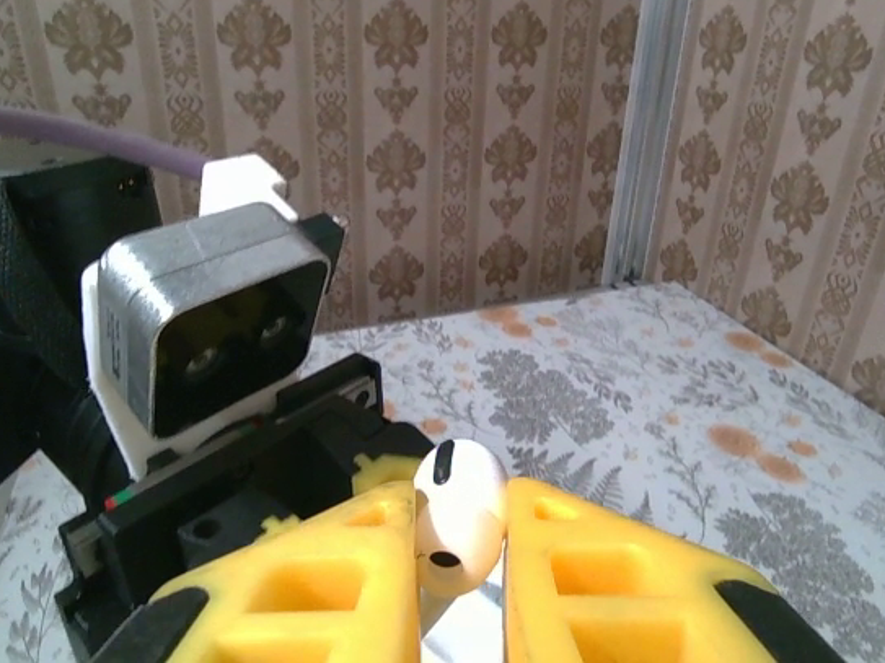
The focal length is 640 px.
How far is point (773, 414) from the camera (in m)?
0.567
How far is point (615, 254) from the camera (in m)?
0.872
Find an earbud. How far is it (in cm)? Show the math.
Pixel: (458, 482)
Edge pixels: (460, 440), (460, 593)
Apparent size = 593 - 440 = 153 px
True size ≈ 2.0 cm
Depth = focal length * true size / apparent size = 640 * 2.0 / 153 = 8.4 cm
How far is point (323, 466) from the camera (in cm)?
16.9
